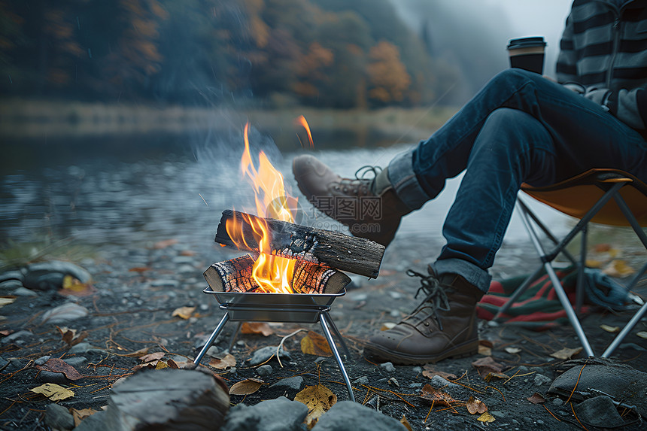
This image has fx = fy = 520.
What's the end-to-end length of the large rock at (53, 274)? (Unit: cm) Return JSON. Answer: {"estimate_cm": 22}
What's the end-to-end length of the burning log at (305, 244)? (Unit: cm) Return JSON. Answer: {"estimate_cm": 35}
What's the end-to-end length of the fire pit metal stand? (Unit: cm) Return JSON. Answer: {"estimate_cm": 28}
What's the end-to-end length of the small stone at (267, 355)? (Unit: cm) Return JSON. Answer: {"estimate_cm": 10}
Please work out how wide the disposable coffee cup is. (Unit: cm) Return JSON. Answer: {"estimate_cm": 9}
What is the distance between the camera and the small stone at (267, 355)? (Unit: cm) Return JSON. Answer: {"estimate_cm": 123}
